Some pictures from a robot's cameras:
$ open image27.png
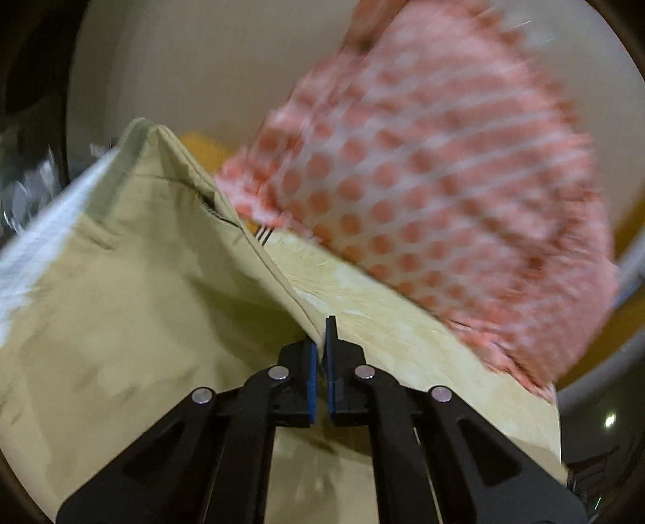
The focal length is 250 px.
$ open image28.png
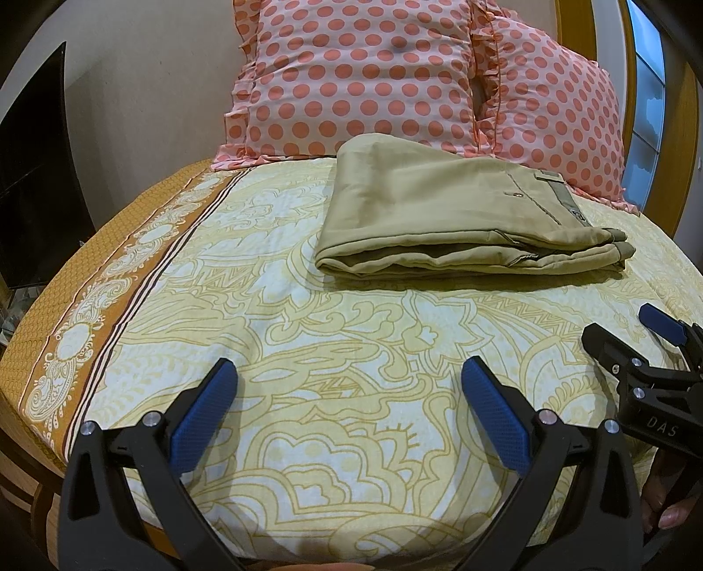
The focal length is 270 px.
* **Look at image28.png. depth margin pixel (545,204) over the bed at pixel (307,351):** 104mm
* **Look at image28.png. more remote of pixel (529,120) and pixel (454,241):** pixel (529,120)
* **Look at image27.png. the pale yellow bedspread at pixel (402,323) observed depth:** 291mm
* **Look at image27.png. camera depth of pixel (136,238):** 132mm
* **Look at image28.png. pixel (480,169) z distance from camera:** 281mm
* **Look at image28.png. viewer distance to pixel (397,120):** 370mm
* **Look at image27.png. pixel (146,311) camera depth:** 113mm
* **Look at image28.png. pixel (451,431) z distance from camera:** 97mm
